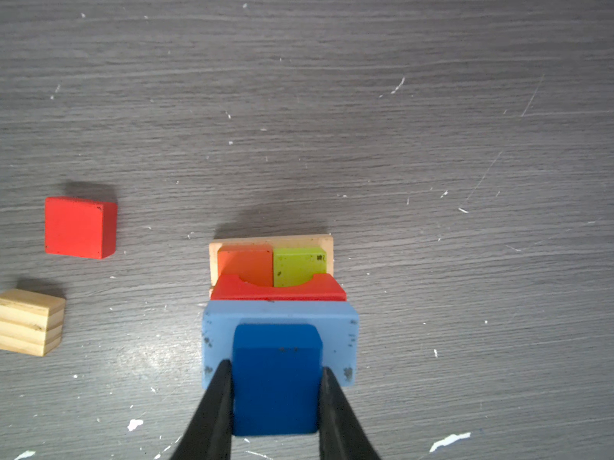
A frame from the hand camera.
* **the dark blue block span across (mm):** 28
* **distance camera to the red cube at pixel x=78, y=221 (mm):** 142
